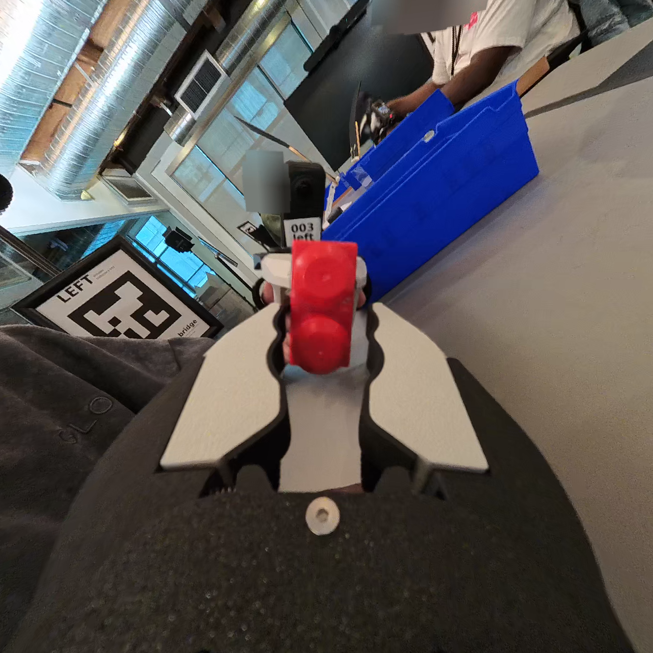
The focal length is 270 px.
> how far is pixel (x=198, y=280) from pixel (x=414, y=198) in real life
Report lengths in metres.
5.216 metres or so.
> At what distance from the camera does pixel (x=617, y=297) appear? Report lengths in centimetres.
I'd estimate 16.4 centimetres.
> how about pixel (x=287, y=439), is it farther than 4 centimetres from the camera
Yes
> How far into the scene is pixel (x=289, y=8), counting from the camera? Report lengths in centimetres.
It's roughly 374.3 centimetres from the lens.
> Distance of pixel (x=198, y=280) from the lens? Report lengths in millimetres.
Somewhere near 4904 millimetres.
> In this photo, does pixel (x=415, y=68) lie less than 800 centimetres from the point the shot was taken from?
Yes
